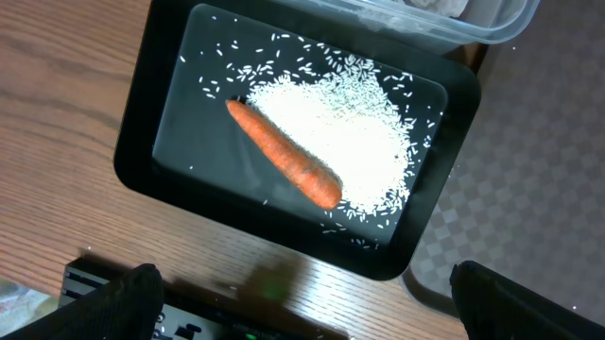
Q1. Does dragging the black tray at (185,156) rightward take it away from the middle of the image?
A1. no

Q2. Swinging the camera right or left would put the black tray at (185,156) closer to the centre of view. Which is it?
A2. left

